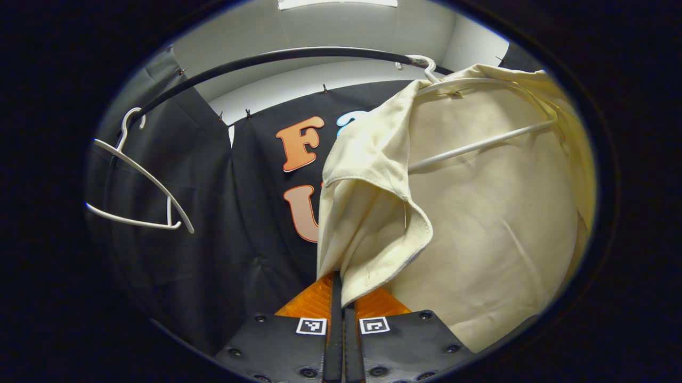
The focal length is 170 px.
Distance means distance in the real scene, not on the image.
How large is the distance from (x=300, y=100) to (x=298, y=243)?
1.006 m

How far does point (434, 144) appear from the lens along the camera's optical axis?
0.165m

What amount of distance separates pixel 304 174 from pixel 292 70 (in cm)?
187.2

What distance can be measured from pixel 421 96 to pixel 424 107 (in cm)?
1.9

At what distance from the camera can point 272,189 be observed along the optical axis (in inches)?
33.38

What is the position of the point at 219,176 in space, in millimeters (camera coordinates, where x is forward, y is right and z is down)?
(737, -648, -108)

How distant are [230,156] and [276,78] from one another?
1440 mm

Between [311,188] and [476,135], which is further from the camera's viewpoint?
[311,188]

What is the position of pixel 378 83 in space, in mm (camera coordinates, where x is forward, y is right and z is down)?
(859, 235, -804)

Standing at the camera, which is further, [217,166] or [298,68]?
[298,68]

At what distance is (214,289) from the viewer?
0.421 m

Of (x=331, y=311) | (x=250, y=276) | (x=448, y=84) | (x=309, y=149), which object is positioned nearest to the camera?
(x=331, y=311)

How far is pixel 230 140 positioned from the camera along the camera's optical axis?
923 mm

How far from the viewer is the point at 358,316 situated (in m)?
0.075

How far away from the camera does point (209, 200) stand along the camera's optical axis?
0.610 m

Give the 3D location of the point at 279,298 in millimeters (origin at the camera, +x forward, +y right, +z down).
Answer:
(682, -316, 610)

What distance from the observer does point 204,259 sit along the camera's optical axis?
456mm

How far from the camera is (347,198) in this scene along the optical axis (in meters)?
0.121

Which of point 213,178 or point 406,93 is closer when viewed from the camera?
point 406,93

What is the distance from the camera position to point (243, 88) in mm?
1477

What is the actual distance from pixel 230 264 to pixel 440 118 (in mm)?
881

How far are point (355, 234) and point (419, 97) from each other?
0.202m

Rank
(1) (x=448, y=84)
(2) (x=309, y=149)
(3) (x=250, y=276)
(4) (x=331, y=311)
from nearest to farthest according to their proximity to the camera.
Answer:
(4) (x=331, y=311) < (1) (x=448, y=84) < (3) (x=250, y=276) < (2) (x=309, y=149)
